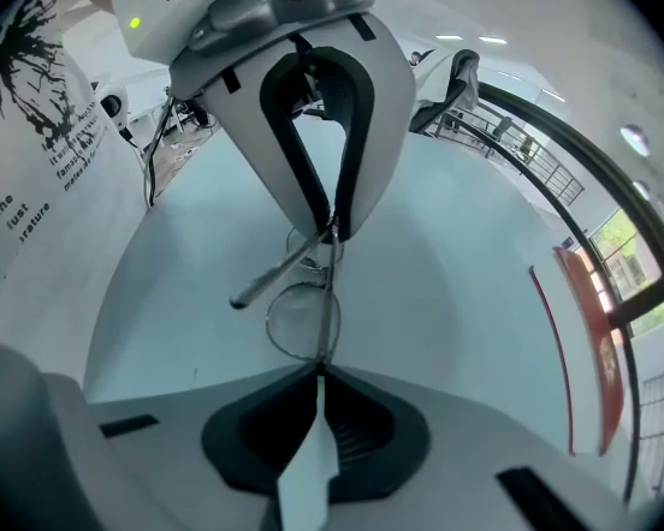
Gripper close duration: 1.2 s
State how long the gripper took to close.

1.2 s

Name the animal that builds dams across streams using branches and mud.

The beaver.

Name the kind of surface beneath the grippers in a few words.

A smooth, pale tabletop.

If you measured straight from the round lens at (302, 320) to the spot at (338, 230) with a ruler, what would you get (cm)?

7.4 centimetres

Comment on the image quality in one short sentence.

The picture is brightly lit but a little soft, with strong fisheye distortion.

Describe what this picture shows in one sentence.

A wide-angle view shows robotic grippers holding a pair of thin-framed glasses with round lenses above a pale table, with a bright room in the background.

